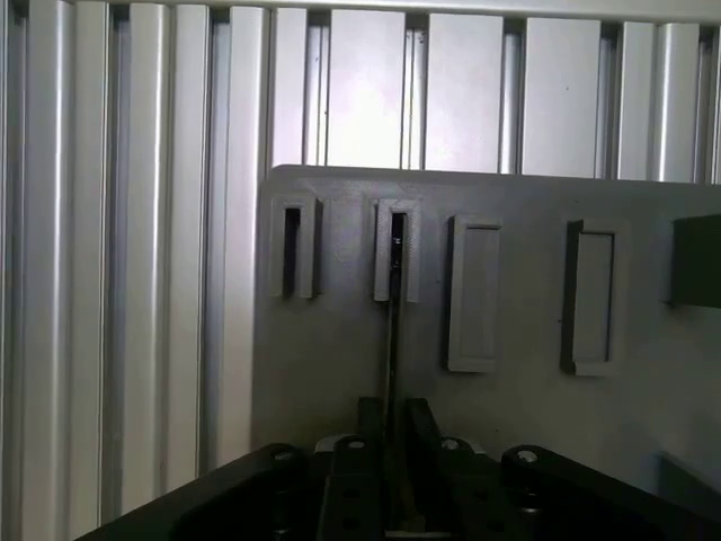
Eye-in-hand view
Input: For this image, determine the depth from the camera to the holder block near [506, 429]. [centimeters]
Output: 17.3 centimeters
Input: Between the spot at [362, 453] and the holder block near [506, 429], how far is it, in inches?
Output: 3.6 inches
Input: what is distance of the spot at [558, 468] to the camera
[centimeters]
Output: 9.4 centimeters
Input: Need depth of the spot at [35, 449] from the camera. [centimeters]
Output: 17.8 centimeters
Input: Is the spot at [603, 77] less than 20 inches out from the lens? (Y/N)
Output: Y
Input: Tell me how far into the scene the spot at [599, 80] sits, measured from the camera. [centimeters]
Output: 18.3 centimeters
